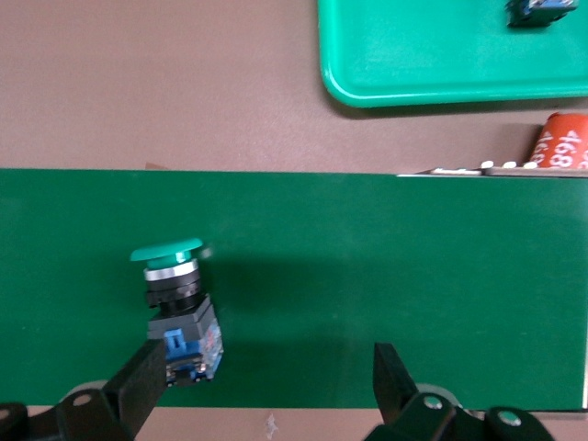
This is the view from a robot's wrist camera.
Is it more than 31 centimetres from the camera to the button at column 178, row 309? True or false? false
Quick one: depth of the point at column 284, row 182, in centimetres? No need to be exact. 22 centimetres
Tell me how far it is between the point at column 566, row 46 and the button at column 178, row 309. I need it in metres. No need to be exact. 0.35 metres
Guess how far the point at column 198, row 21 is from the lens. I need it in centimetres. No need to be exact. 28 centimetres
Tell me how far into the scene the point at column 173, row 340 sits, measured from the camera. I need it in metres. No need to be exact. 0.18 metres
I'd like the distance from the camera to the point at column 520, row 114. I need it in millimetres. 286 millimetres
